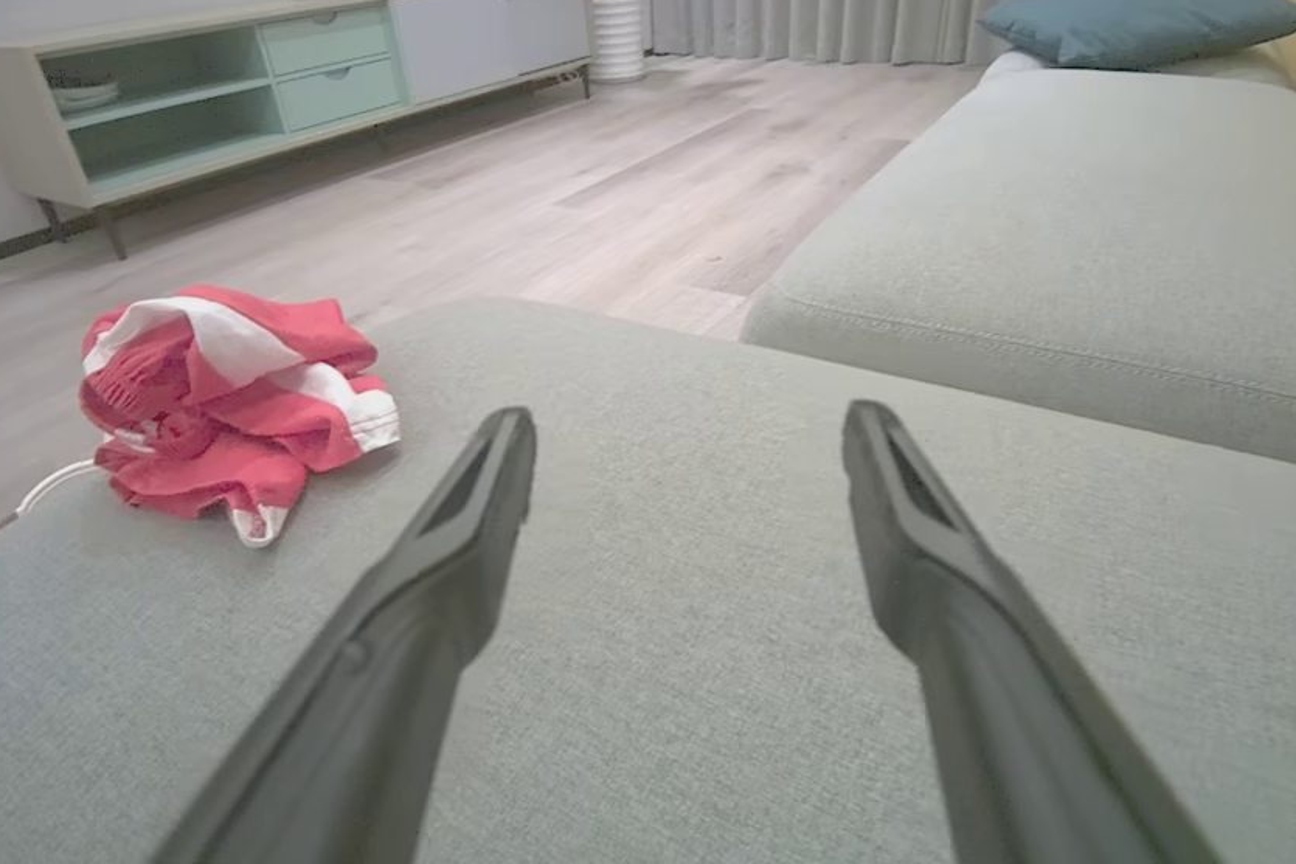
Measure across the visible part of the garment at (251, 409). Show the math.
True size ≈ 16.8 cm
Edge pixels: (96, 453), (374, 376)
Size in the image = √((374 - 96)² + (453 - 376)²) = 288 px
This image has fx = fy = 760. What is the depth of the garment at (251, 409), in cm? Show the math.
Distance = focal length · true size / size in the image = 760 · 16.8 / 288 = 44.3 cm
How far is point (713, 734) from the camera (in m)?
0.270
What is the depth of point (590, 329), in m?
0.584
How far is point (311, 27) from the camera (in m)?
2.127
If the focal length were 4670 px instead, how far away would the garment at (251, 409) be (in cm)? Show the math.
Distance = focal length · true size / size in the image = 4670 · 16.8 / 288 = 272.4 cm
